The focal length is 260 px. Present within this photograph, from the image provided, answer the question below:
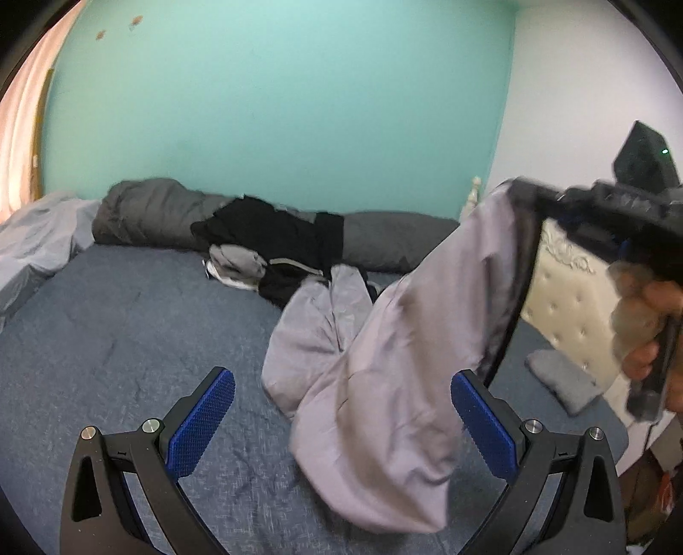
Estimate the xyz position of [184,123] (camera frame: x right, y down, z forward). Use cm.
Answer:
(-66.9, -72.2, 80.0)

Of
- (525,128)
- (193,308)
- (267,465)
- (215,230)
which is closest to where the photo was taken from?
(267,465)

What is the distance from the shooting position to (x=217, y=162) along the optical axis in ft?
3.146

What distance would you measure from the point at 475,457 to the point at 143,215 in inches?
49.14

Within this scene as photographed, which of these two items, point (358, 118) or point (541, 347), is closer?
point (541, 347)

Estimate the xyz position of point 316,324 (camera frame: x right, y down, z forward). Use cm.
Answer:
(-6.1, 8.0, 63.8)

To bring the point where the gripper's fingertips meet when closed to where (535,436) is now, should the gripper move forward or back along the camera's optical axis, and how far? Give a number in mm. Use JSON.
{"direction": "back", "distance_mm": 74}

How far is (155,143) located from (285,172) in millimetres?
638

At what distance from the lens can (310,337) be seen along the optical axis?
581 mm

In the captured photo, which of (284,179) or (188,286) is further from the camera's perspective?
(284,179)

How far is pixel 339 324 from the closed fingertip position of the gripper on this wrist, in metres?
0.570

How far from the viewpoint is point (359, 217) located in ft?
3.735

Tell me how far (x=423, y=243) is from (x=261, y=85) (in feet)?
3.352

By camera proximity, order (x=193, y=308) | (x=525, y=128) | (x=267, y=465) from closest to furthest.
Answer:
(x=267, y=465)
(x=193, y=308)
(x=525, y=128)

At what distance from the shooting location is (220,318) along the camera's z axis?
653mm

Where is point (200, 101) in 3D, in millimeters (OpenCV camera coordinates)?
(-597, -807, 775)

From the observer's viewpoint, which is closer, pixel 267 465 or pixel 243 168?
pixel 267 465

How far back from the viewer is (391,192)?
125.9cm

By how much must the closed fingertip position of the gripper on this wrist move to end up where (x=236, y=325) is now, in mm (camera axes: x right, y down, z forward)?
(-272, 53, 513)

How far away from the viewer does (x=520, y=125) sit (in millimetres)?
980

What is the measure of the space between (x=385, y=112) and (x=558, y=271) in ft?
3.526

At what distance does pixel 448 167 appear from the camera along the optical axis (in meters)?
1.231

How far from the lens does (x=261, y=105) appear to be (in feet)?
2.903

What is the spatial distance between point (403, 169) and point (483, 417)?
1335 mm

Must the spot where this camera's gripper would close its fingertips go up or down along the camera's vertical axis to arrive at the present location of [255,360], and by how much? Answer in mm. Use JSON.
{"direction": "down", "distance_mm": 120}

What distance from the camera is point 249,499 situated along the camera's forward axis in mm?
296

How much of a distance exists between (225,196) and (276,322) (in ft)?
2.239
